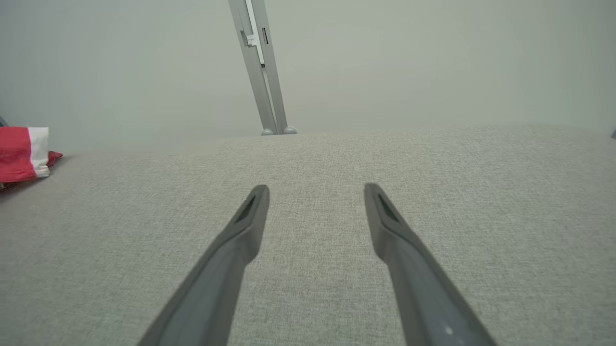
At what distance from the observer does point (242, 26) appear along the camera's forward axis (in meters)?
0.566

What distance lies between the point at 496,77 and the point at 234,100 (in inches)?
26.27

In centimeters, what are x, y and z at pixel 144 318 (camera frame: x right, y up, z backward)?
(-11.3, -10.2, -16.1)

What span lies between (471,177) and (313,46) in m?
0.478

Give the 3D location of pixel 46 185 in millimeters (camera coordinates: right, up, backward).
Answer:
(-395, -20, -343)

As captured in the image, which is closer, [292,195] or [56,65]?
[292,195]

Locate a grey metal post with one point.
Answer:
[259, 72]

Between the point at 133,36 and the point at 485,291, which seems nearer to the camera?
the point at 485,291

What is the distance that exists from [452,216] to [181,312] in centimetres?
20.8

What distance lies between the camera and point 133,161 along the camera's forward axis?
0.365 m

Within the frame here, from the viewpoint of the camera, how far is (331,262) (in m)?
0.177

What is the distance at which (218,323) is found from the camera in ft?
0.192

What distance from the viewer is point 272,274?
175 millimetres

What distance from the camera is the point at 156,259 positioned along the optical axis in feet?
0.648

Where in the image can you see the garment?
(24, 151)

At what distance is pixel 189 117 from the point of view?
0.721 metres

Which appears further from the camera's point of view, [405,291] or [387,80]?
[387,80]

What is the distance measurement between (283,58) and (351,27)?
17.6 centimetres

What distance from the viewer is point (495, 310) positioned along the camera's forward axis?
137mm
